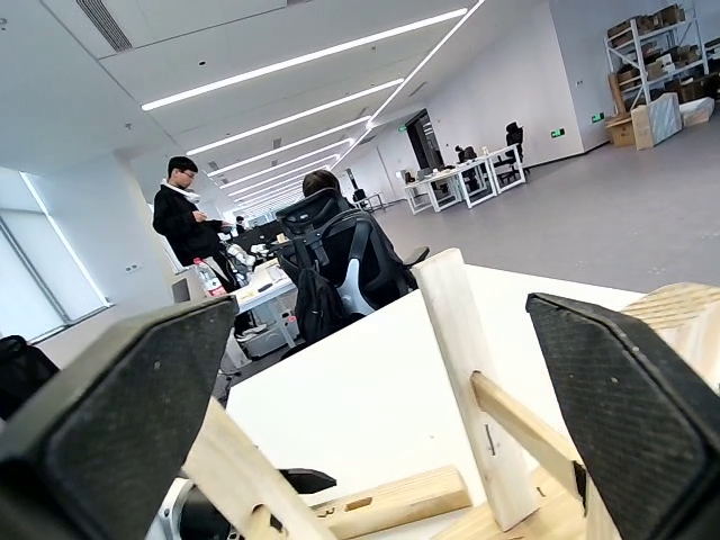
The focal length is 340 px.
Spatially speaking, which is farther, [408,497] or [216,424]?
[408,497]

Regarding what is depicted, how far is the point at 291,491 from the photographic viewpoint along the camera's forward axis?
24.4 cm

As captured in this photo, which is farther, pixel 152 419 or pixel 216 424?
pixel 216 424

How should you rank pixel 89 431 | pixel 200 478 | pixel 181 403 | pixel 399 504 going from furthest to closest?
1. pixel 399 504
2. pixel 200 478
3. pixel 181 403
4. pixel 89 431

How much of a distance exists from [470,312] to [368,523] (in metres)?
0.246

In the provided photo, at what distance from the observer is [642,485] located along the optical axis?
59mm

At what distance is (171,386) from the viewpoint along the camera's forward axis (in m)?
0.069

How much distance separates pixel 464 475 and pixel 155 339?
0.378m

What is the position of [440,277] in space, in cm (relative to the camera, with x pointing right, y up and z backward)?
(4.8, 0.6, -24.9)

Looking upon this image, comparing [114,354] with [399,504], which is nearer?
[114,354]

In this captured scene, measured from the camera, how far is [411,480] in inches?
13.87

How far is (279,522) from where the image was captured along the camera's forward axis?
0.236m

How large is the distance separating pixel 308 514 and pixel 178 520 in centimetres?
15.0

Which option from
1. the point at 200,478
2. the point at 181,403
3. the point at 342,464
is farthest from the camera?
the point at 342,464

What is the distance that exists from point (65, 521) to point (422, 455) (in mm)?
416

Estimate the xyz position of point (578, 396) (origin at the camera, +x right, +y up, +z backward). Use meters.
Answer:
(0.046, -0.025, -0.077)

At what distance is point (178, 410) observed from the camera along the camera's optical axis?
7.1 centimetres

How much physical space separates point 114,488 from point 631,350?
0.091 meters

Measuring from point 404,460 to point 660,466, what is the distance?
0.403 m

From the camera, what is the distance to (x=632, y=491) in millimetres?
62

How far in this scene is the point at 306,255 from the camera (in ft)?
4.274

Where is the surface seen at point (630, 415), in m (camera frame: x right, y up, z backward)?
(0.046, -0.024, -0.061)

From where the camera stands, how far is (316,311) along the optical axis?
50.98 inches
